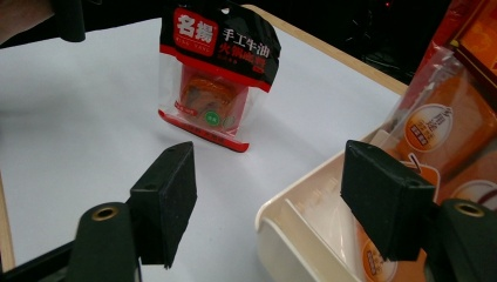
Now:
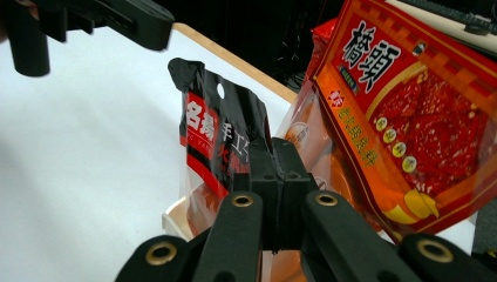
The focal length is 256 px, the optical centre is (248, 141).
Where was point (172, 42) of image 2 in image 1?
hidden
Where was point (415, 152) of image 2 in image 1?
out of view
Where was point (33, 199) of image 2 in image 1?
[121, 186]
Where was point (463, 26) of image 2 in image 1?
out of view
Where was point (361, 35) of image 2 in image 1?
out of view
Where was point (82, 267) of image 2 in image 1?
hidden
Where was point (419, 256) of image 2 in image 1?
on the gripper
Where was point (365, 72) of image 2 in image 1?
out of view
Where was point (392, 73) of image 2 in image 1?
out of view
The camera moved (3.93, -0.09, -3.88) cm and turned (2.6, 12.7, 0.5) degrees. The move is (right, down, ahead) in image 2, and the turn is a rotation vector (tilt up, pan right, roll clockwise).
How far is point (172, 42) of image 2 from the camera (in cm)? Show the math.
Same point in image 1: hidden, so can't triangulate
Depth by eye ≈ 59.4 cm
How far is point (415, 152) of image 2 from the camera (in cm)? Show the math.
Same point in image 1: out of view, so can't triangulate
Depth by eye ≈ 13.6 cm
